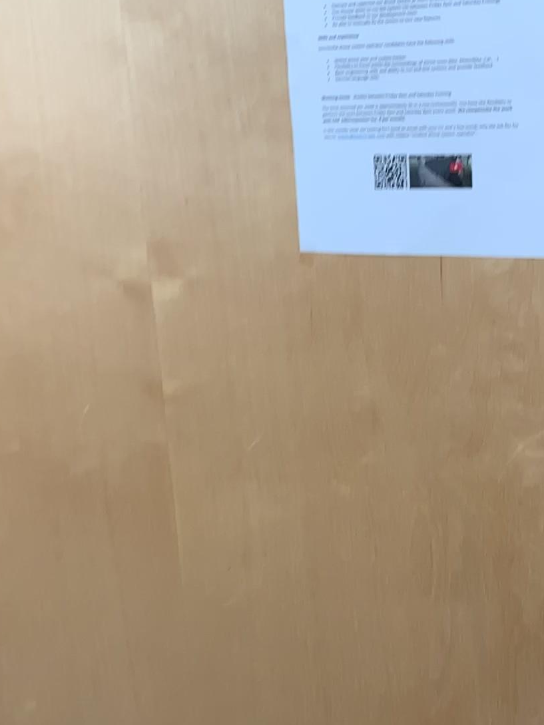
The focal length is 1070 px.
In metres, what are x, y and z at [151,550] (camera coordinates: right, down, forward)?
(-0.11, 0.18, 1.03)

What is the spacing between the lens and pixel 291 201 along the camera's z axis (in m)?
0.85

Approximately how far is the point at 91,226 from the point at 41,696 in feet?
1.70

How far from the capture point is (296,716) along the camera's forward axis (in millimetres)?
1016

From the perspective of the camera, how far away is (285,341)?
0.89m

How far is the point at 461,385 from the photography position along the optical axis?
0.84 meters

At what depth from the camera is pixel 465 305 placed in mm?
820

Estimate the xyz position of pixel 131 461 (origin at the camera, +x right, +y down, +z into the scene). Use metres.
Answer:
(-0.13, 0.09, 1.00)

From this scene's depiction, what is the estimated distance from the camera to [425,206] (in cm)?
80

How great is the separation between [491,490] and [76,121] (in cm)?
46

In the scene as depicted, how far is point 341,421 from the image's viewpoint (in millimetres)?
899

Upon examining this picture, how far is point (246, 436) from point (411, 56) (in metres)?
0.36

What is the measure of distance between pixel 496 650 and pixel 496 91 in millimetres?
467

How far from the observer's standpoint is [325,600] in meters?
0.97

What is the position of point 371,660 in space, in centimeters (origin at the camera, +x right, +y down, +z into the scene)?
(9, 26, 97)

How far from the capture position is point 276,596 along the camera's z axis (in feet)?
3.23
